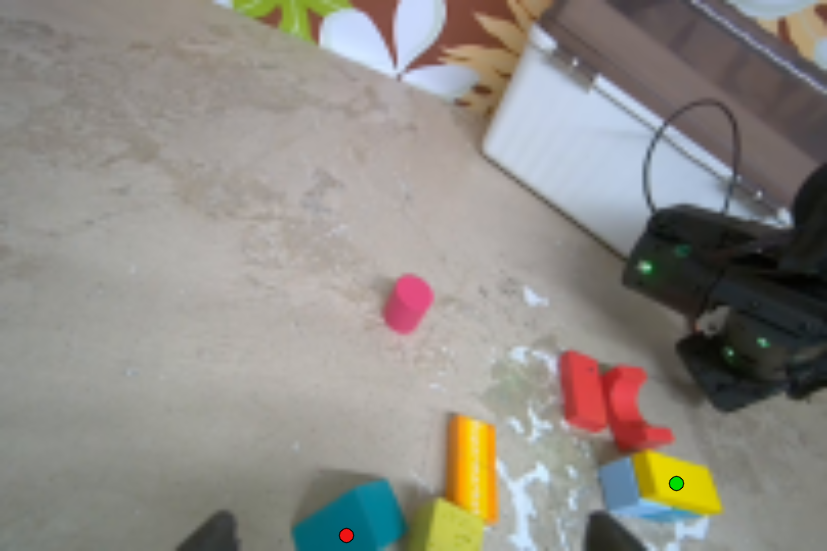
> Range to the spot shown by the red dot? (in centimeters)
Measured from the camera, the spot shown by the red dot is 18.4 cm away.
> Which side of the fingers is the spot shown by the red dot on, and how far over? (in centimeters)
The side offset from the fingertips to the spot shown by the red dot works out to 3.0 cm left.
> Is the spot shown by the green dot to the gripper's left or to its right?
Compared with the jaws, the spot shown by the green dot is off to the right.
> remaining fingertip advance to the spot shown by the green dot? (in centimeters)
Along the gripper's pointing direction, the spot shown by the green dot lies ahead of the fingertips by 11.8 cm.
